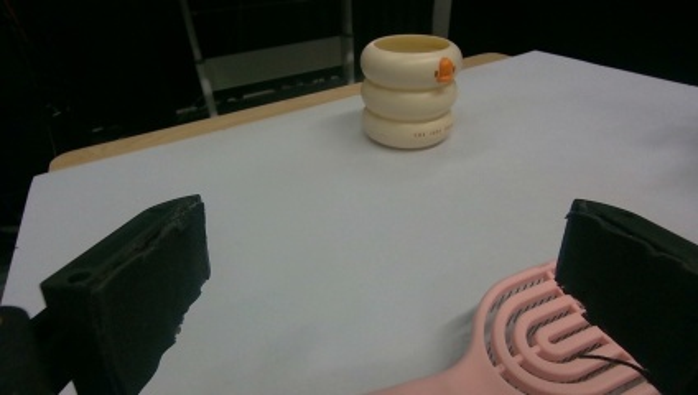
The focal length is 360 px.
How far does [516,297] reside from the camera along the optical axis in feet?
0.611

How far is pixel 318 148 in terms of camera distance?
0.399 metres

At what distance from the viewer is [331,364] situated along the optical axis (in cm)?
19.7

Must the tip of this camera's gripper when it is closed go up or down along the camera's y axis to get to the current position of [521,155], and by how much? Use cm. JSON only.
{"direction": "up", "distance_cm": 5.2}

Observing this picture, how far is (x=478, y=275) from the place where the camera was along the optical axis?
0.798 feet

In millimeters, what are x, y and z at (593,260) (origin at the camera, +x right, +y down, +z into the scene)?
(54, 14, 78)

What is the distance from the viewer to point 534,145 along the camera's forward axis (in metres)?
0.387

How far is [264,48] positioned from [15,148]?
104.8cm

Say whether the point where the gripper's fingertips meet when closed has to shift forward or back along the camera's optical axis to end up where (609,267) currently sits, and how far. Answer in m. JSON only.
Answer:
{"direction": "back", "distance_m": 0.039}

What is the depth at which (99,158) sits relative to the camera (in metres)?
0.440

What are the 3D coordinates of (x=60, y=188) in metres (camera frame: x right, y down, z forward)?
(-0.288, -0.010, 0.353)

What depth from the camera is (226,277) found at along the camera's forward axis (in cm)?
25.1

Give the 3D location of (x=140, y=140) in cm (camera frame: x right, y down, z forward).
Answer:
(-28.2, -7.8, 48.2)

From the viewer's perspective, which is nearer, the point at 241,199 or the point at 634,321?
the point at 634,321

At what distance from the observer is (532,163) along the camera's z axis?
356mm

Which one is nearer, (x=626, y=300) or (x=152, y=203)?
(x=626, y=300)

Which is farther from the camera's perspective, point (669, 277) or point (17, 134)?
point (17, 134)

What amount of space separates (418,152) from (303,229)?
164mm

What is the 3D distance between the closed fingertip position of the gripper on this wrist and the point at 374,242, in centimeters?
16.3

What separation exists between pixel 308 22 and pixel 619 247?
1.940 m

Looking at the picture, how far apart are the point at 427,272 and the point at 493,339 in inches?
3.06

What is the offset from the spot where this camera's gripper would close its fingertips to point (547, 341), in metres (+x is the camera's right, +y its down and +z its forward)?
(0.085, 0.061, 0.055)

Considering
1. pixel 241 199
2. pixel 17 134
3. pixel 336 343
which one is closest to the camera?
pixel 336 343

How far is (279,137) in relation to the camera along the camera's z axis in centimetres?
42.6

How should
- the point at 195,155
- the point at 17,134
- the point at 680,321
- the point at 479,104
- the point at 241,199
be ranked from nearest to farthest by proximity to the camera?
the point at 680,321 < the point at 241,199 < the point at 195,155 < the point at 479,104 < the point at 17,134

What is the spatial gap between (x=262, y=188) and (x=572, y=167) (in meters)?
0.301
